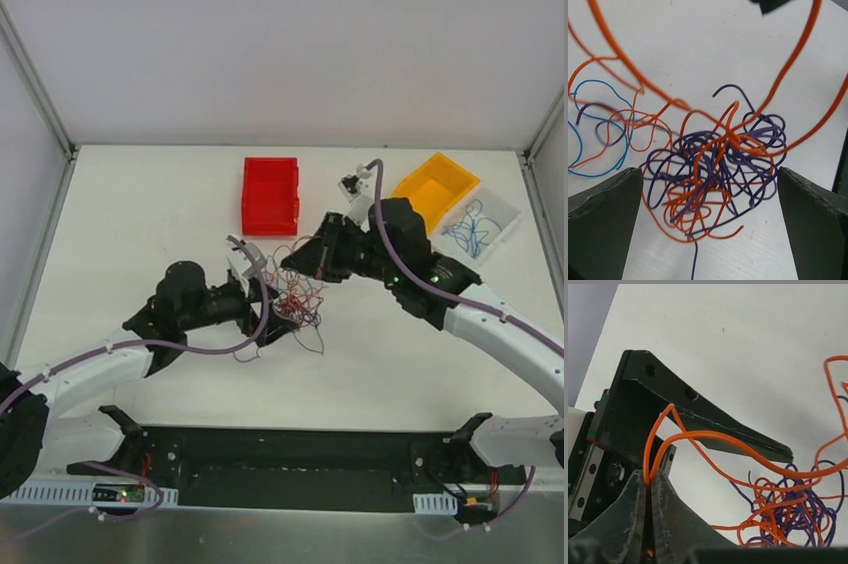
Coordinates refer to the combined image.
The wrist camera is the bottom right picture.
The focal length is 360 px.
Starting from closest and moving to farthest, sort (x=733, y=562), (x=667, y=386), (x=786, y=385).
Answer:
(x=733, y=562) → (x=667, y=386) → (x=786, y=385)

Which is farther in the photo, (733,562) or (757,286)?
(757,286)

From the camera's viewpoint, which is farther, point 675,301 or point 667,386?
point 675,301

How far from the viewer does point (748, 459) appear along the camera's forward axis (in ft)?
1.374

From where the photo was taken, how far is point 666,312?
543 mm

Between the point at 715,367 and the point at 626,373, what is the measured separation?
0.276 metres

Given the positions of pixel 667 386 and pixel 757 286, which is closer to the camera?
pixel 667 386

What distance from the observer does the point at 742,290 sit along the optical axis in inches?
17.87

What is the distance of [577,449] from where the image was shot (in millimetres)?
191

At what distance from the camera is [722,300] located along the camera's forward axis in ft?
1.557

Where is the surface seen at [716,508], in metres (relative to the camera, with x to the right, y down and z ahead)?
(0.009, 0.103, 0.439)

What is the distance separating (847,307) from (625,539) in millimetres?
359

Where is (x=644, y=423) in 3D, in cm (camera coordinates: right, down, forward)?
(-3.9, 0.0, 21.7)

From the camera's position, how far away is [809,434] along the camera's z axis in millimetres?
377

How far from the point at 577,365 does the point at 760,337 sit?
1.404ft

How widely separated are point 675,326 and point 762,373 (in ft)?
0.573

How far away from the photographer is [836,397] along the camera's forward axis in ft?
1.197

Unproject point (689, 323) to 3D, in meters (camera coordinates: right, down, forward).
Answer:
(-0.028, -0.143, 0.509)

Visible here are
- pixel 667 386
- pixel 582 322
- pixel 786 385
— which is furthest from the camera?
pixel 582 322

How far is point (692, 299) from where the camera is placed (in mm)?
509

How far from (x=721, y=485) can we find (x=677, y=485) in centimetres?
7.4

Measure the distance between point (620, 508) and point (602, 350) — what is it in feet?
1.987

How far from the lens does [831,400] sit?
36.7 centimetres
